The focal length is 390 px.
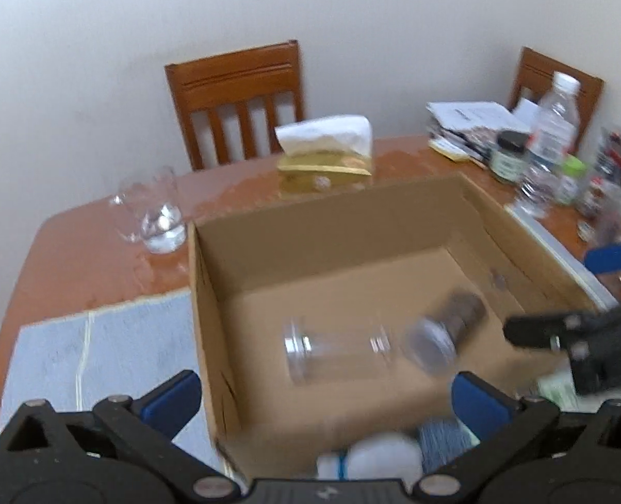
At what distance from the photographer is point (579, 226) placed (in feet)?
1.593

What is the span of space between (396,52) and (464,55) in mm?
280

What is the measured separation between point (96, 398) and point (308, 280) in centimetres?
26.1

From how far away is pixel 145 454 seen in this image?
0.214 ft

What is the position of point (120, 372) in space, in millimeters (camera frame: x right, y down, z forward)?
(-195, 118, 342)

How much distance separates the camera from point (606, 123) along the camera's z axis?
92.4cm

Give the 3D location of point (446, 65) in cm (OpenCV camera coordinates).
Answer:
(47.2, -67.5, 119.6)

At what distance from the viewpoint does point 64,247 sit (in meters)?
0.525

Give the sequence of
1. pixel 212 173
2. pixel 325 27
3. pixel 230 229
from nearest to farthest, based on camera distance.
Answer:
pixel 230 229 → pixel 212 173 → pixel 325 27

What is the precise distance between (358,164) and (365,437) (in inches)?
15.16

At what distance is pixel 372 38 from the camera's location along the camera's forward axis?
3.563 feet

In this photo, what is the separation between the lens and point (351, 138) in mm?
514

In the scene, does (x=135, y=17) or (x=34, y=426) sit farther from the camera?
(x=135, y=17)

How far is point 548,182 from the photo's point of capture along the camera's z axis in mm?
474

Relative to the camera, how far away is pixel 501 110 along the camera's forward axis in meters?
1.141

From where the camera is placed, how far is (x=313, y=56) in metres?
1.077

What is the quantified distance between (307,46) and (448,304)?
99.4cm

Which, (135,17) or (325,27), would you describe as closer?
(135,17)

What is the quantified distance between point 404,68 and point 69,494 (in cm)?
135.7

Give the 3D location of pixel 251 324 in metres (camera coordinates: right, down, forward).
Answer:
(-0.060, 0.073, 0.383)

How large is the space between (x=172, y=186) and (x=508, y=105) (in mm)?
1348

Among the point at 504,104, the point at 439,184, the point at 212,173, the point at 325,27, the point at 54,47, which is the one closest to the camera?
the point at 439,184

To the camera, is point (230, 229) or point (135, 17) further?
point (135, 17)
